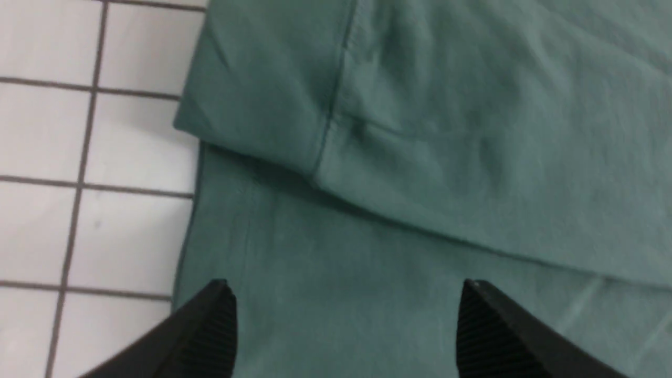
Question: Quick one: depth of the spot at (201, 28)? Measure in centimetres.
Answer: It's about 20.6 centimetres away.

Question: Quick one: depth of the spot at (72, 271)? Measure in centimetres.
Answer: It's about 18.6 centimetres away.

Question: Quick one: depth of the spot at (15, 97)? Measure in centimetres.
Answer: It's about 19.5 centimetres away.

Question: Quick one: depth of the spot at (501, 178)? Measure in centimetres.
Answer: It's about 20.7 centimetres away.

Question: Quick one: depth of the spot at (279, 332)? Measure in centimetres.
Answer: It's about 18.8 centimetres away.

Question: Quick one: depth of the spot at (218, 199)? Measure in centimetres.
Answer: It's about 19.5 centimetres away.

